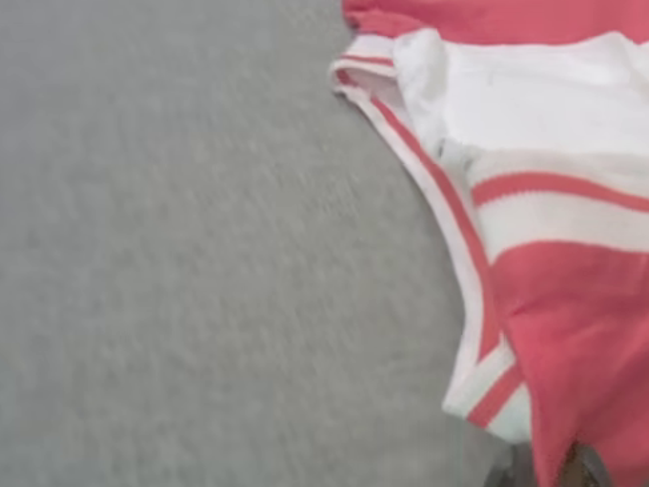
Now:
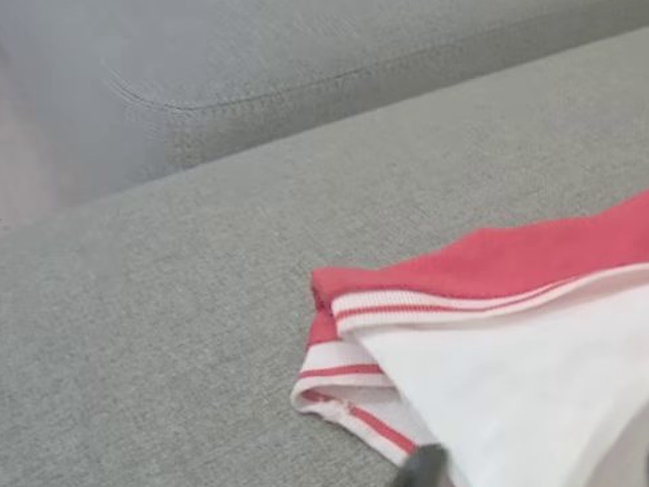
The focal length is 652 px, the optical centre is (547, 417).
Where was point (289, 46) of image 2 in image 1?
out of view
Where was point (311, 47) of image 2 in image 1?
out of view
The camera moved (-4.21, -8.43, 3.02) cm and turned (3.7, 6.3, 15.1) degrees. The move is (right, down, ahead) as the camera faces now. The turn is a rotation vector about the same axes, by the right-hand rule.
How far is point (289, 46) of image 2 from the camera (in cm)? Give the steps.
Match in image 1: out of view, so can't triangulate
Estimated depth: about 44.2 cm
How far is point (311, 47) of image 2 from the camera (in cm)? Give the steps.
Match in image 1: out of view, so can't triangulate
Estimated depth: about 44.5 cm
